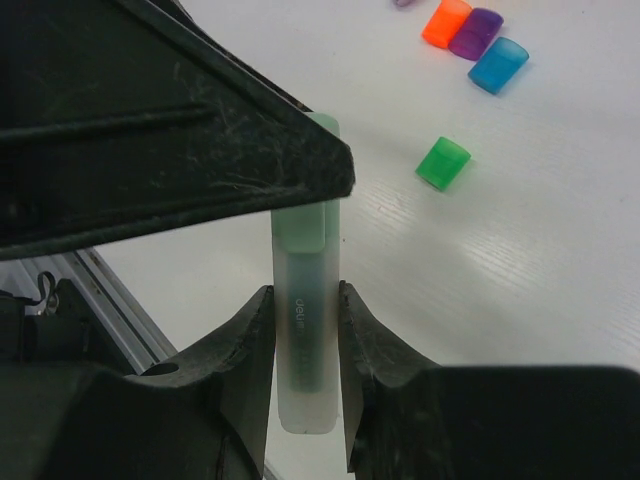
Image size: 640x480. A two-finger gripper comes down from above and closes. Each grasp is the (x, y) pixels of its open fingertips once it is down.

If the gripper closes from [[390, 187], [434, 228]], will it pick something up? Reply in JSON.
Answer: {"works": false, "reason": "misses"}

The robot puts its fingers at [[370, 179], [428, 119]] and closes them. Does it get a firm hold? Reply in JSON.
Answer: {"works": false, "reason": "misses"}

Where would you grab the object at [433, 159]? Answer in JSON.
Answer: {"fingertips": [[419, 150], [471, 184]]}

